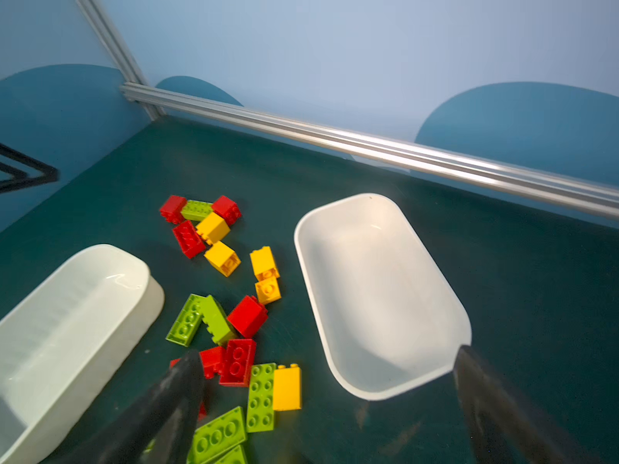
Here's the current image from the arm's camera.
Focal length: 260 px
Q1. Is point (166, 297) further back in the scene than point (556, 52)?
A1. Yep

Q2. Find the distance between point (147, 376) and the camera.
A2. 37.3 cm

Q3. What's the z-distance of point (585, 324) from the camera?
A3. 31.9 cm

